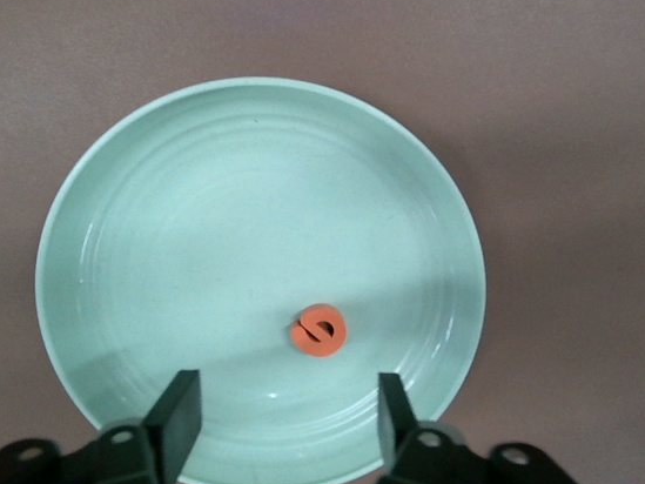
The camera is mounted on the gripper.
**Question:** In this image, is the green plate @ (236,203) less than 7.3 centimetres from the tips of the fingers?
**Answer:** no

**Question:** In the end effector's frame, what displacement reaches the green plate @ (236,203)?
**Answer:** left: 2.8 centimetres, then up: 6.5 centimetres, then forward: 5.7 centimetres

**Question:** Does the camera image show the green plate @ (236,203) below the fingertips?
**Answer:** no

